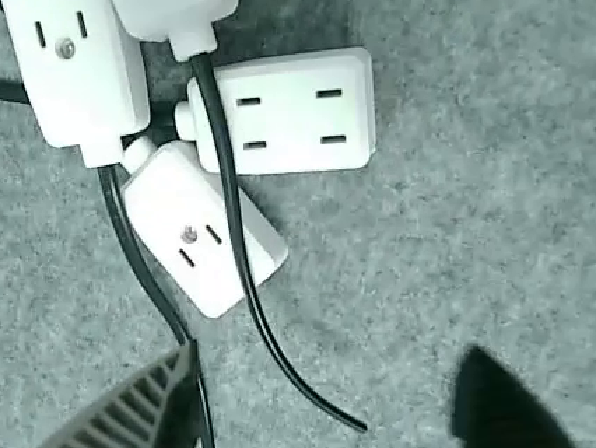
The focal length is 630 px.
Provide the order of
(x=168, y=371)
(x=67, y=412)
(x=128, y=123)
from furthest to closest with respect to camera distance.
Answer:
(x=67, y=412), (x=128, y=123), (x=168, y=371)

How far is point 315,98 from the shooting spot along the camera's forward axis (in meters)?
0.166

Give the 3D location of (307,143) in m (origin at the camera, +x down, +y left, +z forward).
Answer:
(-0.022, -0.002, 0.171)

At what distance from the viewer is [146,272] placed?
0.703ft

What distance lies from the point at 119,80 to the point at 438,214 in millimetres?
103

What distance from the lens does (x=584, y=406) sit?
220 mm

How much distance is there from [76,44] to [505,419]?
0.139m

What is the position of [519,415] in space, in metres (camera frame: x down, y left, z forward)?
(0.031, -0.036, 0.103)

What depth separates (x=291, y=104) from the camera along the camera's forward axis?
16.8cm

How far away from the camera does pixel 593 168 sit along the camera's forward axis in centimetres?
18.9

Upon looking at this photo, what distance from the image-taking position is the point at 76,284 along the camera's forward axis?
227mm

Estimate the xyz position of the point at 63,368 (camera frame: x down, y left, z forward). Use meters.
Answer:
(0.057, 0.093, 0.244)

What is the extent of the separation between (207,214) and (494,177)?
8.6 cm

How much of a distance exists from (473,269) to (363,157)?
0.061 m

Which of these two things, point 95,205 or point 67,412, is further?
point 67,412

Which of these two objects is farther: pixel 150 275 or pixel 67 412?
pixel 67 412

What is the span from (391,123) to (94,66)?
85mm

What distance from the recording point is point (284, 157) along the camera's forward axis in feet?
0.569

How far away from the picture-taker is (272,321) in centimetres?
22.2

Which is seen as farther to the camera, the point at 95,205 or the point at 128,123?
the point at 95,205

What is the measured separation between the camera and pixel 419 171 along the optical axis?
0.195m

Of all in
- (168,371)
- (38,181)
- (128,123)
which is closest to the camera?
(168,371)

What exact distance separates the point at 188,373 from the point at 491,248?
121 millimetres
